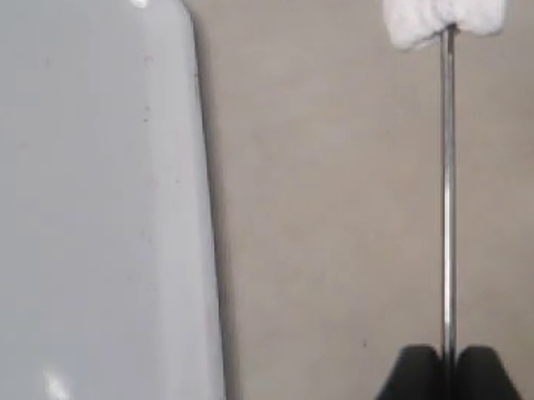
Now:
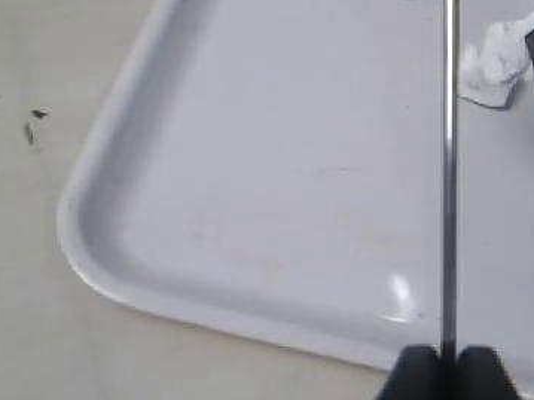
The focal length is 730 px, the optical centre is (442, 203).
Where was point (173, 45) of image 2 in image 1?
out of view
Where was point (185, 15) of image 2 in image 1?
out of view
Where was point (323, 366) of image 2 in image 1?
out of view
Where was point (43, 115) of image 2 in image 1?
out of view
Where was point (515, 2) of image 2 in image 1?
[55, 79]
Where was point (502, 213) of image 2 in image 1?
[57, 360]
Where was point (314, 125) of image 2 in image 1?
out of view
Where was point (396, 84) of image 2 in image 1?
out of view
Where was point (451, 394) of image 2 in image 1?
on the gripper
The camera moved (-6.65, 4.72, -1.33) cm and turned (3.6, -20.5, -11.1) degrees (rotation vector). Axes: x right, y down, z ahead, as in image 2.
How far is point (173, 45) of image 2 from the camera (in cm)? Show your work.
Same point in image 1: out of view, so can't triangulate
Depth ≈ 26.7 cm
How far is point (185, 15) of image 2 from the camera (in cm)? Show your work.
Same point in image 1: out of view, so can't triangulate
Depth ≈ 27.5 cm
